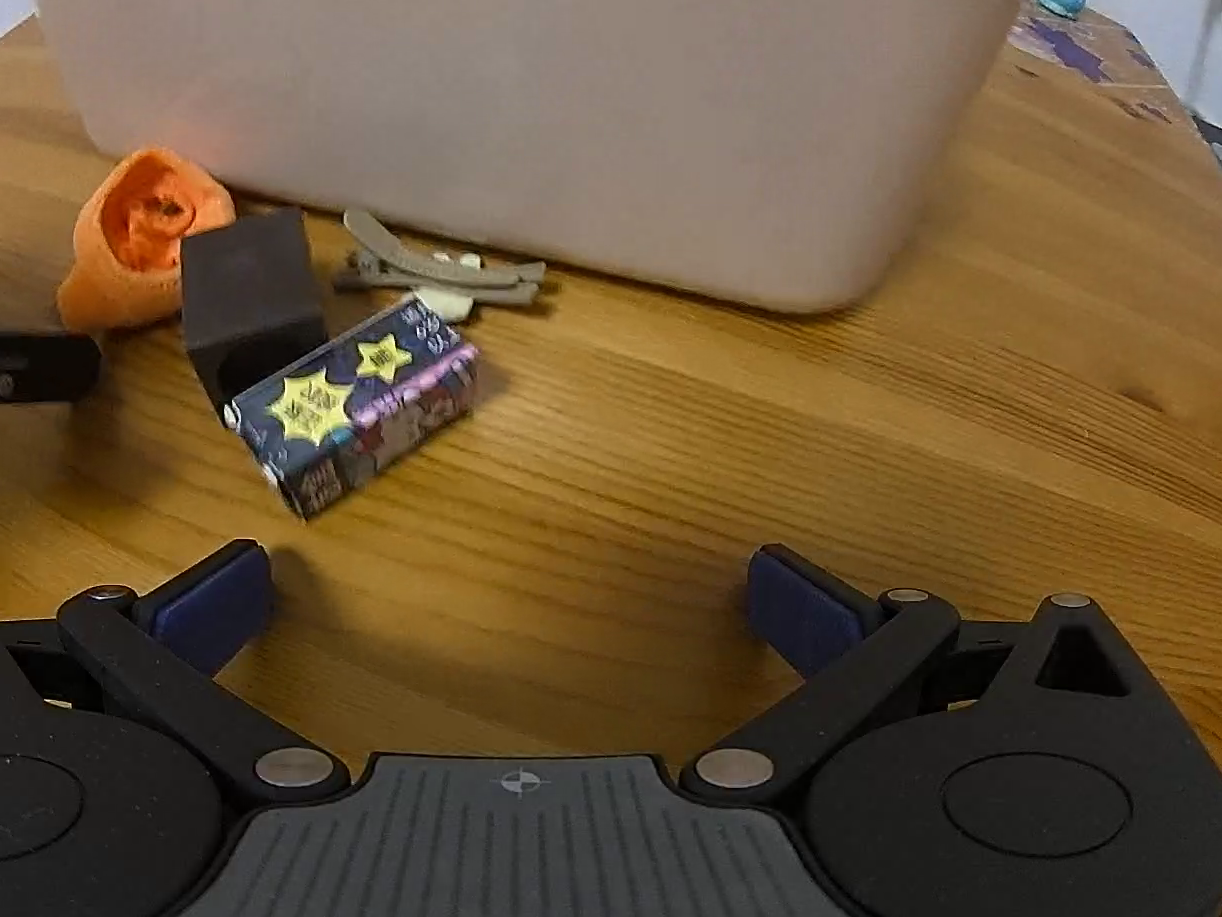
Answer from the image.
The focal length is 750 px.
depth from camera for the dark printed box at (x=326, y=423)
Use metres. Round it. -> about 0.15 metres
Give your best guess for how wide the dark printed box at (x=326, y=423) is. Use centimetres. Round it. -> about 3 centimetres
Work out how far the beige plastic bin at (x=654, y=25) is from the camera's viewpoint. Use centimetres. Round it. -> about 13 centimetres
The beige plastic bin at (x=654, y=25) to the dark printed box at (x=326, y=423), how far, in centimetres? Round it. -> about 10 centimetres
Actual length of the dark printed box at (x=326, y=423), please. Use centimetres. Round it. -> about 5 centimetres
